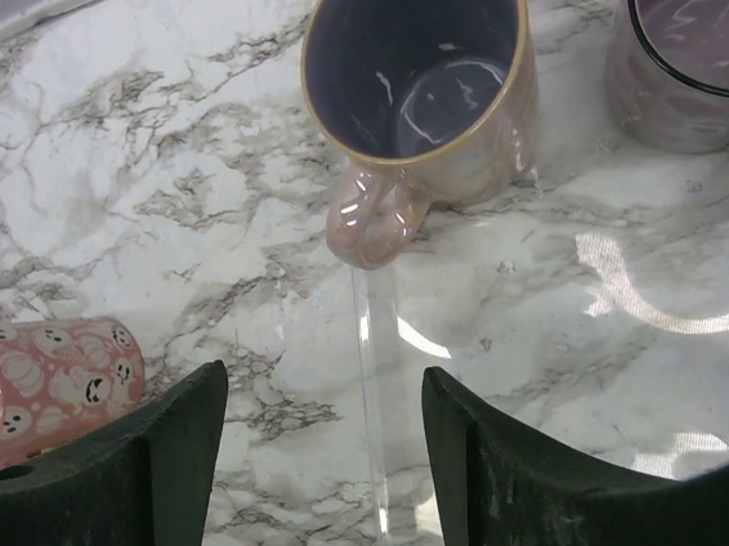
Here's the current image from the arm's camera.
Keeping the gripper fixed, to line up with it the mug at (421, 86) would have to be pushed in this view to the left.
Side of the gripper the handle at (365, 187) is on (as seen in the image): right
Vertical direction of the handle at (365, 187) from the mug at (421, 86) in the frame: down
